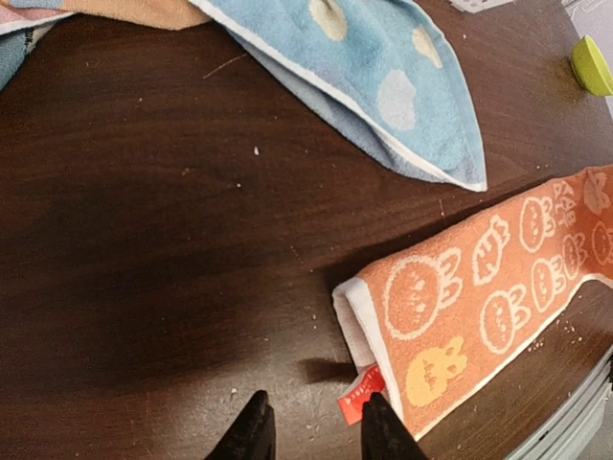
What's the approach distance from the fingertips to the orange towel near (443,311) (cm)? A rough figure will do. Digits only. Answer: 9
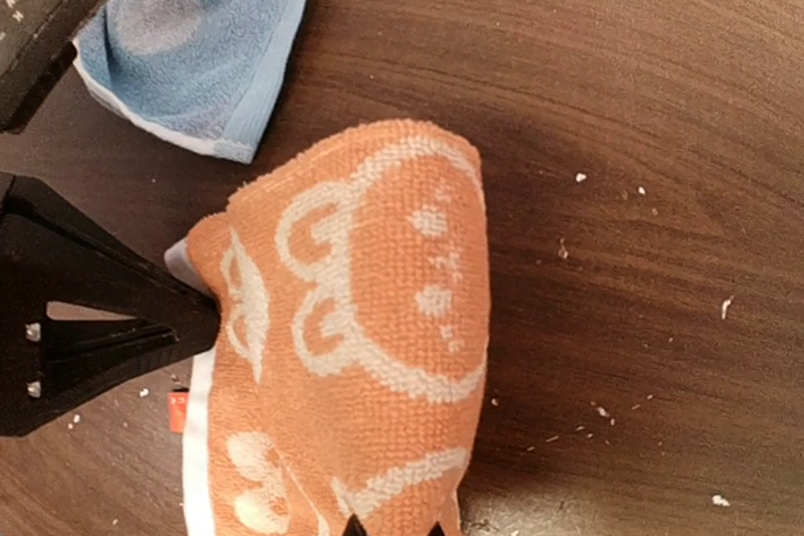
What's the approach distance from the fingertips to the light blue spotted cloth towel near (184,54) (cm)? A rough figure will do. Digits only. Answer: 13
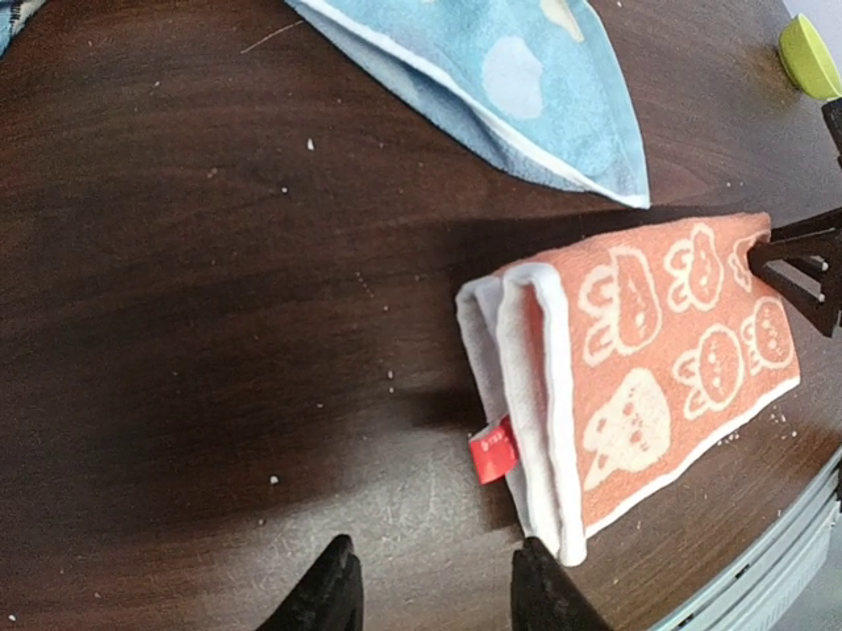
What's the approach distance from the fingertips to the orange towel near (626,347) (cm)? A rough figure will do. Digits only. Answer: 10
